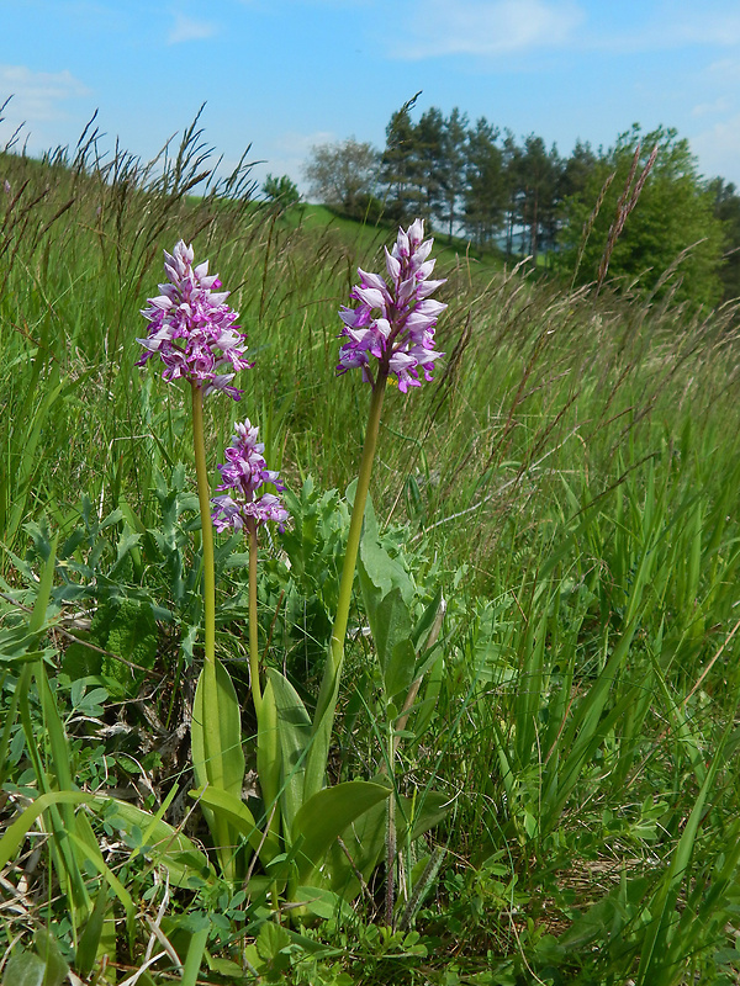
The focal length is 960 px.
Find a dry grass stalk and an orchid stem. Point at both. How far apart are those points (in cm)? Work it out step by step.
Dry grass stalk: pixel (625, 208), depth: about 59.7 cm
Orchid stem: pixel (352, 549), depth: about 40.6 cm
Difference across the image: about 26.1 cm
Depth difference = 59.7 - 40.6 = 19.1 cm
Total distance = sqrt(difference across the image^2 + depth difference^2) = sqrt(26.1^2 + 19.1^2) = 32.3 cm
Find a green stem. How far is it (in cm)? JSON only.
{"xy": [209, 635], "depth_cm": 43.7}
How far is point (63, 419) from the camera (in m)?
0.668
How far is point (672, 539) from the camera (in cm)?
67.9
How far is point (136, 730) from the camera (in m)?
0.502
